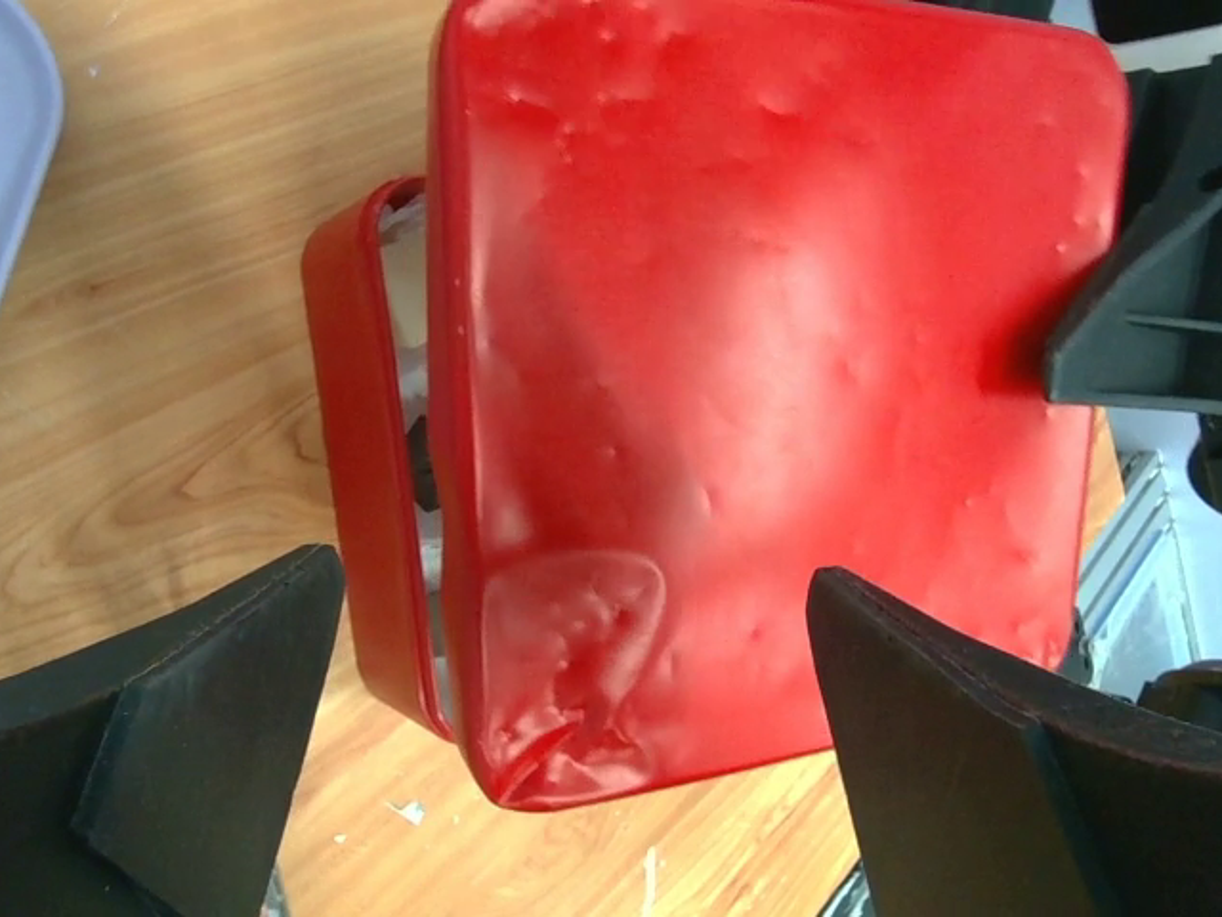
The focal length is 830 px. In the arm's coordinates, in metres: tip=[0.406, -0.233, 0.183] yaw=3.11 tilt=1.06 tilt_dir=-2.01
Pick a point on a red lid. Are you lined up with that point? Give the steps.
Red lid: pixel (776, 191)
Spot straight below the gripper: (504, 561)
Offset right in the image ≈ 0.050 m
Offset up in the image ≈ 0.081 m
Image right, in the arm's axes = (cos(yaw), sin(yaw)) = (cos(3.11), sin(3.11)) = (-1.000, 0.032)
Image up, in the arm's axes = (-sin(yaw), cos(yaw)) = (-0.032, -1.000)
Move = offset right · image right + offset up · image up = 0.050 · (-1.000, 0.032) + 0.081 · (-0.032, -1.000) = (-0.053, -0.079) m
Goal = tip + move = (0.406, -0.233) + (-0.053, -0.079) = (0.353, -0.312) m
Length of the move = √((-0.053)² + (-0.079)²) = 0.095 m
Lined up (within 0.02 m)? 0.095 ≥ 0.02, so no
